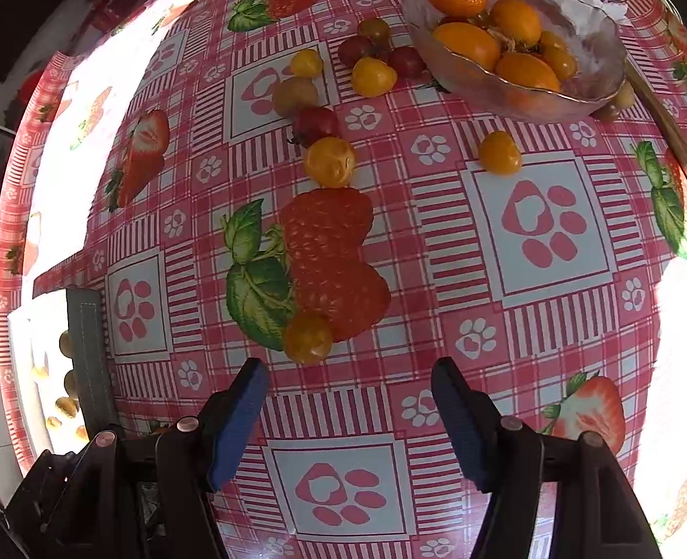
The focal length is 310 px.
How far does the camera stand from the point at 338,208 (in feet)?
0.48

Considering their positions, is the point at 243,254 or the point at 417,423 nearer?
the point at 417,423

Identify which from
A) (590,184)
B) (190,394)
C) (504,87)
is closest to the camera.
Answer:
(504,87)

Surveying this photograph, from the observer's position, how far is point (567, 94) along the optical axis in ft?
0.40

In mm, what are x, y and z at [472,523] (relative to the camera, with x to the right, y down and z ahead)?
(69, 131, 114)

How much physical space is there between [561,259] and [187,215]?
209 mm

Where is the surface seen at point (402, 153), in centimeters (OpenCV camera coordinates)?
(2.9, -6.3, 14.2)

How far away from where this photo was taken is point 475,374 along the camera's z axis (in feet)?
0.41

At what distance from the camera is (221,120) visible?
0.562ft

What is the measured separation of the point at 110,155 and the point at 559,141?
34.0 centimetres

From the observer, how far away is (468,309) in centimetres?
12.9

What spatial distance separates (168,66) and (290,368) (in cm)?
28.2

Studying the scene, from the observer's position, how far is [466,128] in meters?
0.14

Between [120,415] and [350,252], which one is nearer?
[350,252]

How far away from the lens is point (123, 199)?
0.610 feet

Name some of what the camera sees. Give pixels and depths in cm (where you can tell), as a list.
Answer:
- bowl (599, 46)
- counter (529, 344): 12.0 cm

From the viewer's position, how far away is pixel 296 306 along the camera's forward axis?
146 mm

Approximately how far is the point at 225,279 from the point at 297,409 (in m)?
0.08
